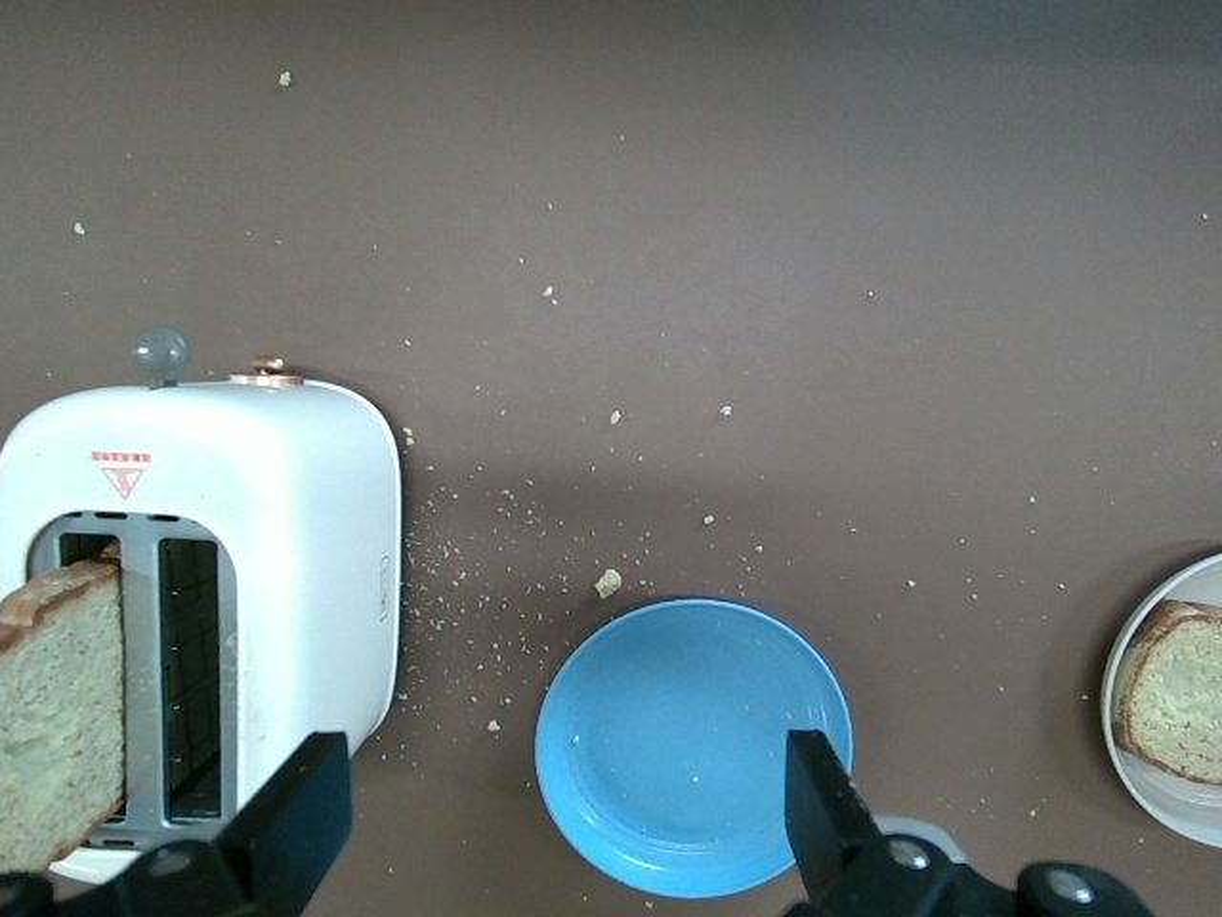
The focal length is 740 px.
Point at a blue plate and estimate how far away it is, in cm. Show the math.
Pixel: (690, 740)
Endpoints: (609, 874), (768, 618)
Span in the image = sqrt((768 - 609)^2 + (874 - 618)^2) = 301 px
Actual span: about 19.6 cm
Distance = focal length * actual span / span in the image = 740 * 19.6 / 301 = 48.2 cm
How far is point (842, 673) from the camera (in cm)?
47.7
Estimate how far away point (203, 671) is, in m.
0.35
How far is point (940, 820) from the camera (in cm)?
48.9
